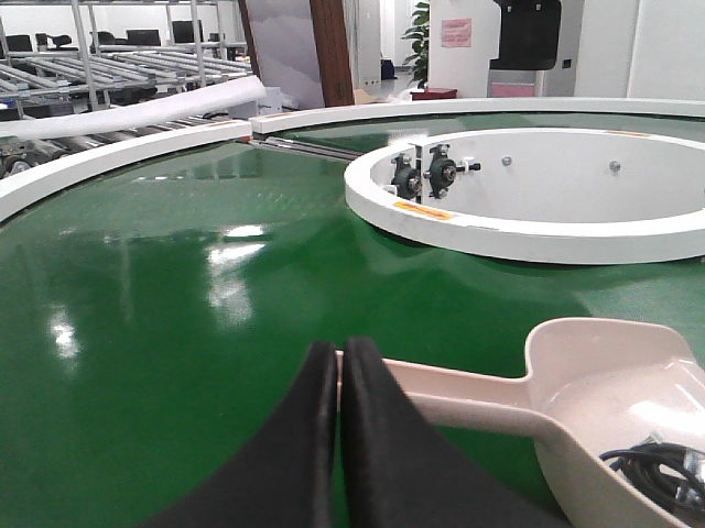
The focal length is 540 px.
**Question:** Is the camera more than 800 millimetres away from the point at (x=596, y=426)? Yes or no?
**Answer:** No

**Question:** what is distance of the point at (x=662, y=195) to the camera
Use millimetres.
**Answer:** 944

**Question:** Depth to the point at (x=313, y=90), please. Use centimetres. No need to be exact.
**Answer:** 203

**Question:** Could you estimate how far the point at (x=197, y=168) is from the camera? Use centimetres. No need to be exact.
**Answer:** 107

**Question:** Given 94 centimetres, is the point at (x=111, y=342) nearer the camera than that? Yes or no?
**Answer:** Yes

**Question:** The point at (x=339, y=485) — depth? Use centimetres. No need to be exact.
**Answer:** 32

